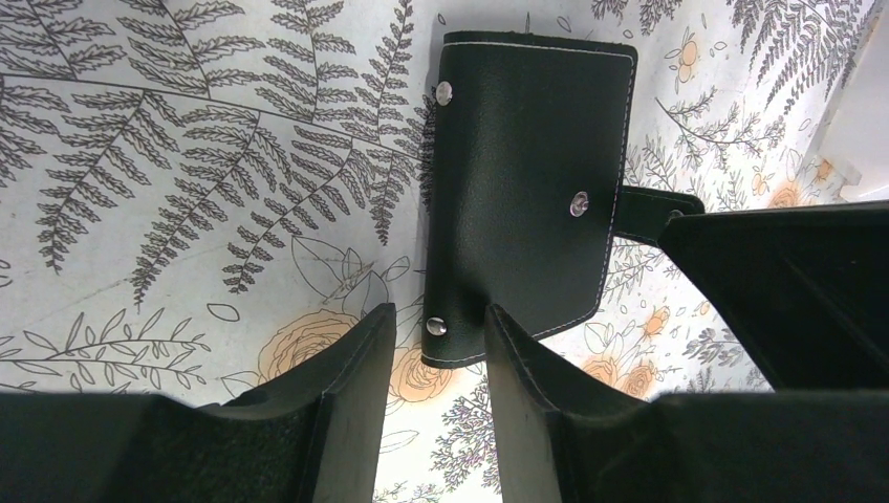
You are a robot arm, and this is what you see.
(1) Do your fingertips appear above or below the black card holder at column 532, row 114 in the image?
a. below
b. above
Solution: a
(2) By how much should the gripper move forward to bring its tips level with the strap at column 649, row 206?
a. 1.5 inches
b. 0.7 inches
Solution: a
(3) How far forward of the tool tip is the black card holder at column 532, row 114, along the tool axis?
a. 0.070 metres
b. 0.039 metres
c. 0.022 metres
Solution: b
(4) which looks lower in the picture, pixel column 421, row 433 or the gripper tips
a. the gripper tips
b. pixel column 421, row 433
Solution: b
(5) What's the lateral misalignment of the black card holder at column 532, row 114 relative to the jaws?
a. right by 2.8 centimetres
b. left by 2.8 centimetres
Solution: a
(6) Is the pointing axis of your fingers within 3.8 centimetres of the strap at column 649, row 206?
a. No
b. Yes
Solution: a
